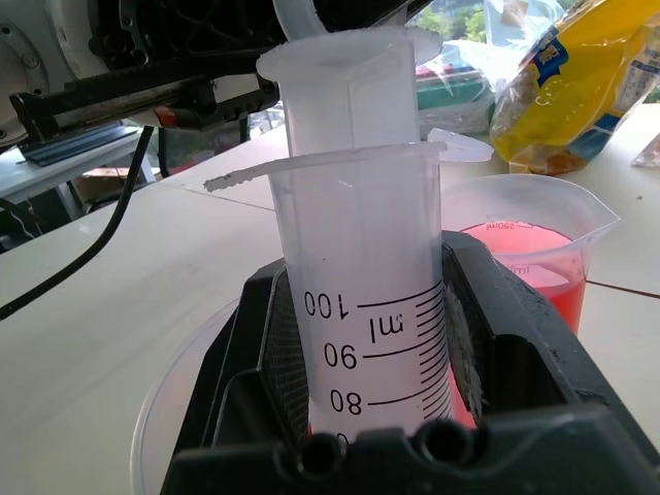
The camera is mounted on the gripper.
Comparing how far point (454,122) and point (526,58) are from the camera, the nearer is point (526,58).
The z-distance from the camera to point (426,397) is 8.5 centimetres.
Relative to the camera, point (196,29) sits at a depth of 10.5 centimetres.
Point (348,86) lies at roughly 7.5 centimetres from the camera.
